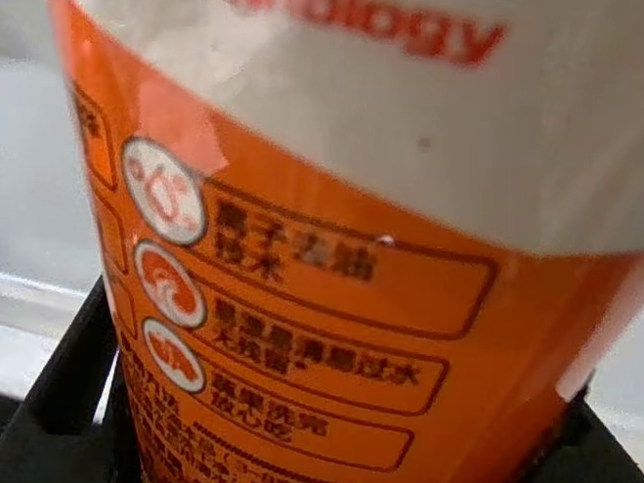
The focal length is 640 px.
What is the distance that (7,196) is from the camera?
355mm

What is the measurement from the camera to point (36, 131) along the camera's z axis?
1.038 ft

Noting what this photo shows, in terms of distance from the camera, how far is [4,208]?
1.197 feet

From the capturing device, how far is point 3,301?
416mm

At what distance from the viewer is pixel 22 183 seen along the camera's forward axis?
34.5 cm

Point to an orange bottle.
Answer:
[345,241]

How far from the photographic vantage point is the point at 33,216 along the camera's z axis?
0.365 metres

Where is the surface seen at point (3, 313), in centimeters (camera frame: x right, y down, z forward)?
(-22.9, 5.1, 42.6)

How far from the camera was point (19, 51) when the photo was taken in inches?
11.31

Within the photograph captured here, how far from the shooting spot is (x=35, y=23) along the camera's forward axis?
27.7cm
